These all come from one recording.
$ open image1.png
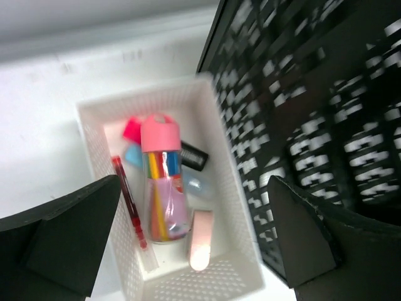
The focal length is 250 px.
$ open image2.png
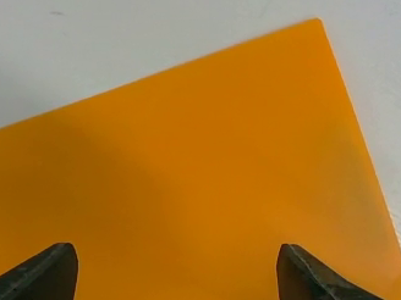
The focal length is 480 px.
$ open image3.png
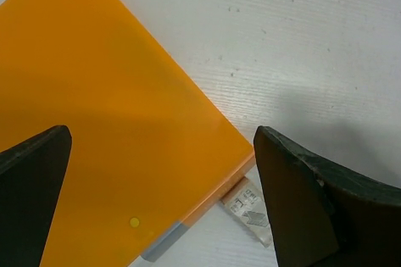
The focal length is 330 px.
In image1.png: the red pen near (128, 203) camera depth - 29 cm
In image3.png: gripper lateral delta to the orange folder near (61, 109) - left: 9 cm
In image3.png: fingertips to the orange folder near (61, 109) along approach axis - 8 cm
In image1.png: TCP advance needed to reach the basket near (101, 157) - 8 cm
